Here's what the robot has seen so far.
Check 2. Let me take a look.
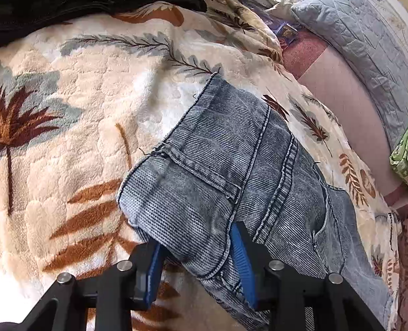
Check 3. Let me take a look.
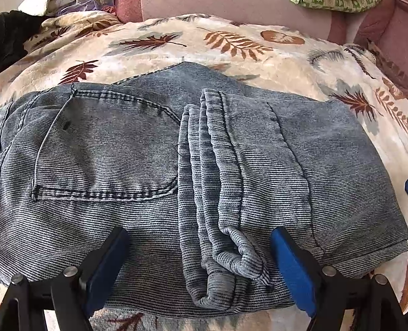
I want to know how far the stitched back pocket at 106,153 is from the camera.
Around 5.2 inches.
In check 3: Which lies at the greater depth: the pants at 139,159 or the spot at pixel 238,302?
The pants at 139,159.
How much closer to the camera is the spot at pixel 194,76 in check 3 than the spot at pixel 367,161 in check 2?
14.6 inches.
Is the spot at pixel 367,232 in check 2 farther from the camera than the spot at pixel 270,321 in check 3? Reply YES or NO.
YES.
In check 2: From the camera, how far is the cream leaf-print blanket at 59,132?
Around 4.7 inches.
